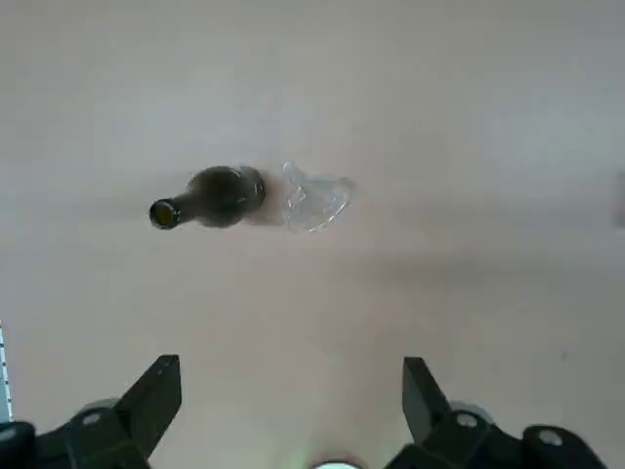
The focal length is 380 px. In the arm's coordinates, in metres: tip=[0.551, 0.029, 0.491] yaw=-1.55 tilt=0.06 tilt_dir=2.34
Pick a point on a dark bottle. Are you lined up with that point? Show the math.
Dark bottle: at (209, 198)
Going straight down, the gripper lands at: (326, 221)
Gap right in the image ≈ -0.136 m
Gap up in the image ≈ 0.050 m
Image right, in the arm's axes = (cos(yaw), sin(yaw)) = (cos(-1.55), sin(-1.55)) = (0.021, -1.000)
Image up, in the arm's axes = (-sin(yaw), cos(yaw)) = (1.000, 0.021)
Move = gap right × image right + gap up × image up = -0.136 × (0.021, -1.000) + 0.050 × (1.000, 0.021) = (0.047, 0.137) m
Goal = tip + move = (0.551, 0.029) + (0.047, 0.137) = (0.598, 0.166) m
Distance to move = √(0.047² + 0.137²) = 0.145 m
Lined up (within 0.02 m)? 0.145 ≥ 0.02, so no
